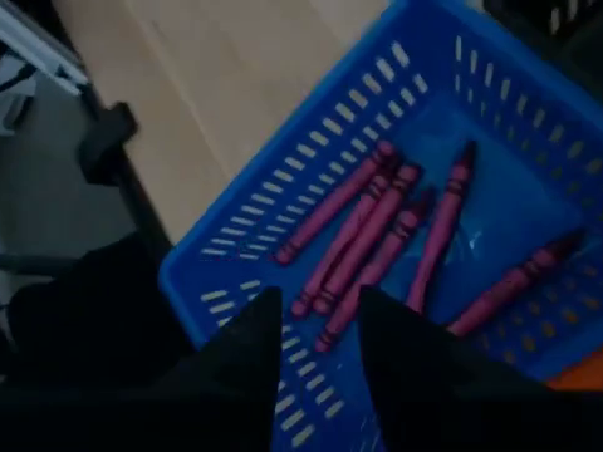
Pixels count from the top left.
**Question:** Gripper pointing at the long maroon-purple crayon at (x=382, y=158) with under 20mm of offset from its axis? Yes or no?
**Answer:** No.

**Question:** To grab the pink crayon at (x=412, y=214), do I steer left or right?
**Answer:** Right for the pink crayon at (x=412, y=214).

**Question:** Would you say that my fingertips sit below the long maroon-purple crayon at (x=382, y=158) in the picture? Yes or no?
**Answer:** Yes.

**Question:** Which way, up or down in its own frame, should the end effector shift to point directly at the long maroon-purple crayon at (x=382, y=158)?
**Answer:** Move up.

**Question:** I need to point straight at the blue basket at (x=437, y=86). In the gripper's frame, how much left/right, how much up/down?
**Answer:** It's 52mm to the right and 51mm up.

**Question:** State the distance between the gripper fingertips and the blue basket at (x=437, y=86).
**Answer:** It measures 111mm.

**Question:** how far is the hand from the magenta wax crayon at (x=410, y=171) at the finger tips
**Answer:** Distance is 90mm.

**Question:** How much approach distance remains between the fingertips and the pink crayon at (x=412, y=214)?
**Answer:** Estimated 72mm.

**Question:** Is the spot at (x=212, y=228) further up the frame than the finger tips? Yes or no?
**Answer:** Yes.

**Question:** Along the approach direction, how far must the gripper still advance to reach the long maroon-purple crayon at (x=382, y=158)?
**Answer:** Roughly 84mm.

